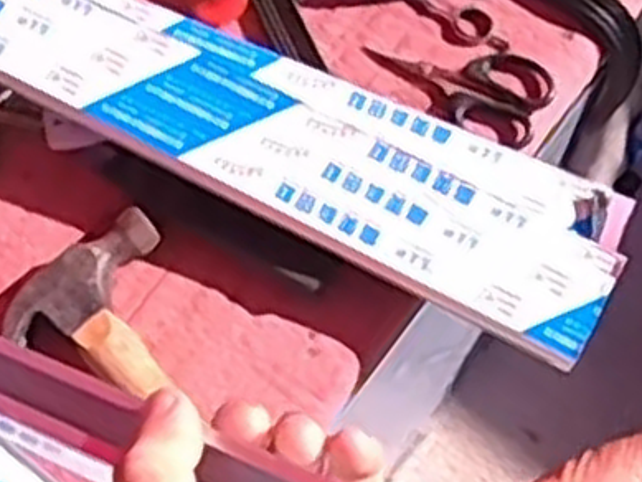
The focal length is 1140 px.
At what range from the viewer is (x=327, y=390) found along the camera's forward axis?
63.4cm

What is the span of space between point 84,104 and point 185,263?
0.107m

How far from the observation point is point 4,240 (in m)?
0.667

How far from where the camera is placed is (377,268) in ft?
2.021

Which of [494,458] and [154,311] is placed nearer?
[154,311]

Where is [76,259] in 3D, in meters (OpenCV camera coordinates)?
(-0.139, 0.011, 0.641)

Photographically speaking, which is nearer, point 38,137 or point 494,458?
point 38,137

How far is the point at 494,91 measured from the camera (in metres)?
0.680

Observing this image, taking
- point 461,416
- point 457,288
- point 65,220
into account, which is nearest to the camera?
point 457,288

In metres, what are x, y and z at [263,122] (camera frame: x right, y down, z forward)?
(-0.032, -0.065, 0.625)

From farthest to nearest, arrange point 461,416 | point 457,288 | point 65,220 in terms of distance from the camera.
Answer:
point 461,416 > point 65,220 > point 457,288

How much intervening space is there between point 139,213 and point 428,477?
0.771 metres

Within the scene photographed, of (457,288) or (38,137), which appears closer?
(457,288)

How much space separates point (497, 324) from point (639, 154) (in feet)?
2.840

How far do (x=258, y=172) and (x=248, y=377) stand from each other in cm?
11.4

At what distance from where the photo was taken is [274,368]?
63.6cm

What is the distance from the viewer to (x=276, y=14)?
0.700m

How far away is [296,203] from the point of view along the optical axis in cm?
62.1

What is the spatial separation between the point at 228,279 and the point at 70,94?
13.8cm

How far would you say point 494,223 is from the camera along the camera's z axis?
0.609m

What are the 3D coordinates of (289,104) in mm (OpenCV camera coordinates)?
(-17, -76, 628)

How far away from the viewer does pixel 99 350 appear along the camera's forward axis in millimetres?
617

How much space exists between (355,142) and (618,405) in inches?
31.25
